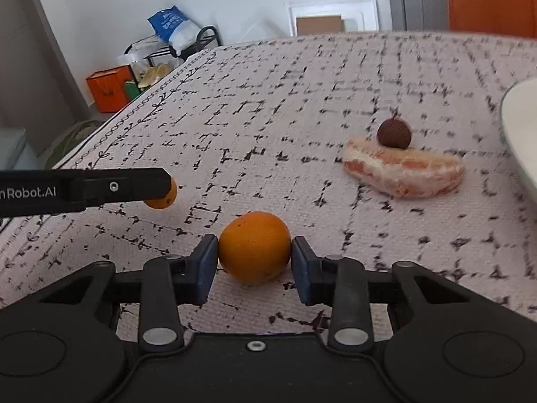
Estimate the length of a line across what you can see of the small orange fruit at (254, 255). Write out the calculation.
Physical span ≈ 3.2 cm
Opposite edges: (254, 212), (254, 284)
Span in pixels = 284 - 212 = 72 px
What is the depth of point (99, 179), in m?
0.137
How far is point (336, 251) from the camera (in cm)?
17.4
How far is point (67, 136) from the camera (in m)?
2.387
